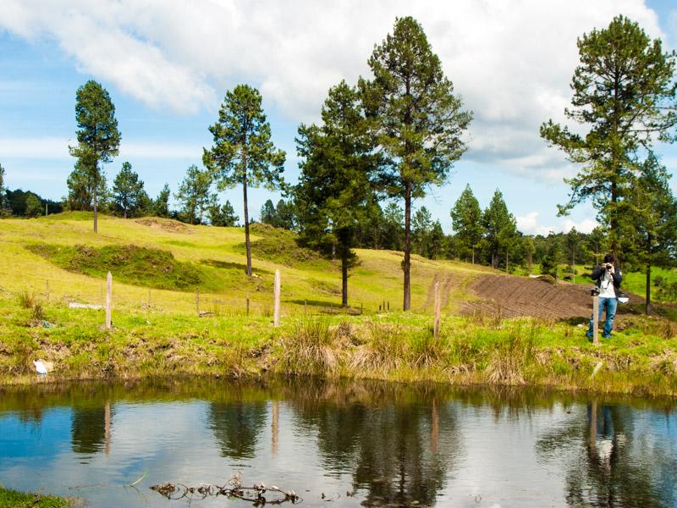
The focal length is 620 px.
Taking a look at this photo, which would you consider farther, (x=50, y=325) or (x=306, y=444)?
(x=50, y=325)

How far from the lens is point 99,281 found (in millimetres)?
44011

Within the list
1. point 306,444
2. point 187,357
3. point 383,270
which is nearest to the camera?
point 306,444

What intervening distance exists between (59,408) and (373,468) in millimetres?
8585

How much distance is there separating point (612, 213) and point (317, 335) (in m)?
25.0

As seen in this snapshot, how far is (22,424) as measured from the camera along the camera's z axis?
13866 millimetres

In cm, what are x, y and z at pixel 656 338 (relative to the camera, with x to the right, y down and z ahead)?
(1078, 286, 2081)

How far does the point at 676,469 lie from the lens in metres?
11.7

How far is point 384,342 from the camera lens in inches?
804

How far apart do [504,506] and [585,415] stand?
7089mm

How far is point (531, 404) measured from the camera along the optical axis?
16984mm

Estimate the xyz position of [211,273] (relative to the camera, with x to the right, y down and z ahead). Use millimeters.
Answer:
(-10695, 1671, 52105)

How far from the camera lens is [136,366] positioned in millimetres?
19976

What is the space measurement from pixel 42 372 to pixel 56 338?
167 cm

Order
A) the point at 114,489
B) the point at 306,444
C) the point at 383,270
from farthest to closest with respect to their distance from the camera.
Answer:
1. the point at 383,270
2. the point at 306,444
3. the point at 114,489

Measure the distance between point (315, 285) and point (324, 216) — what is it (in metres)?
13.5

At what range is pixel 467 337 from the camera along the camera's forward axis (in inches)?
816

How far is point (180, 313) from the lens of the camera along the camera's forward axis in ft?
87.3

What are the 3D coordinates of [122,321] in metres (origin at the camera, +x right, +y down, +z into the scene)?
(-7.83, 2.44, 22.51)

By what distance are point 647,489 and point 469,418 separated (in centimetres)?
520

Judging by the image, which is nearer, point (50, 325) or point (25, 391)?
point (25, 391)

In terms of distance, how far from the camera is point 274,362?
2060cm
